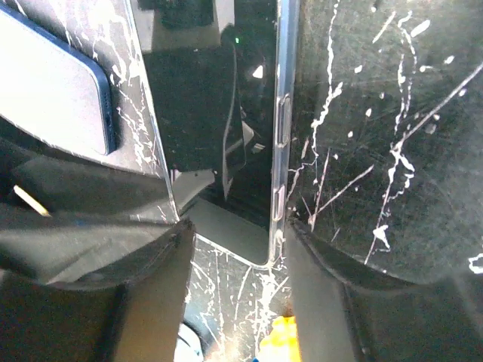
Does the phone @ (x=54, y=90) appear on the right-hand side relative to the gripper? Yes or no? No
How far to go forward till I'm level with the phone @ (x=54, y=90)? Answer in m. 0.105 meters
